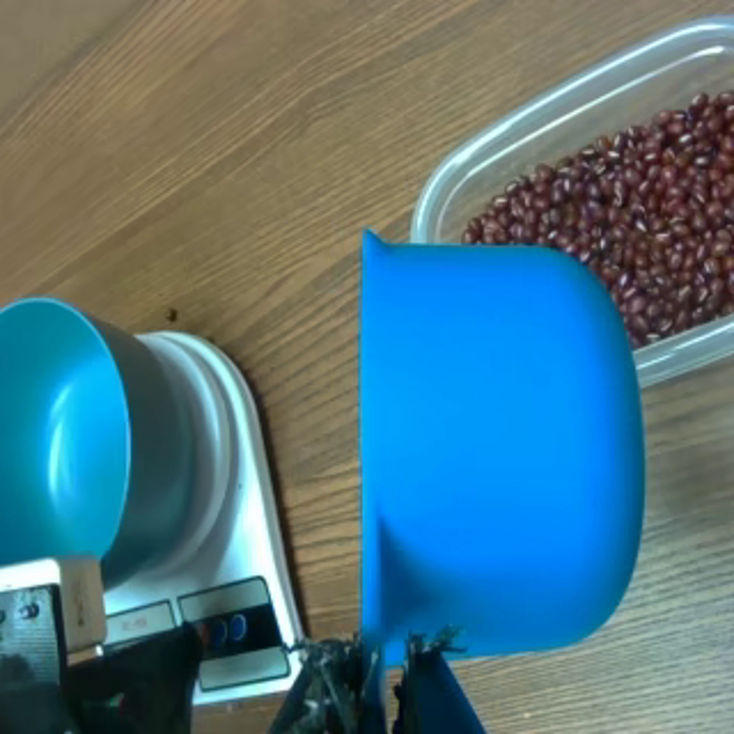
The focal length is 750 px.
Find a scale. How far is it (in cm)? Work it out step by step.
Position in the image: (216, 586)
Edges: (202, 340), (202, 703)
Span in pixels = 703 - 340 = 363 px
Real span: about 20.7 cm
Depth = focal length * real span / span in pixels = 750 * 20.7 / 363 = 42.8 cm
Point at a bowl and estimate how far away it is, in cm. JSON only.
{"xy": [65, 427], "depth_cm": 45.5}
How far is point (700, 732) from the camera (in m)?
0.307
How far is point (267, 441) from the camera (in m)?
0.433
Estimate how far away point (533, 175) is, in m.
0.315
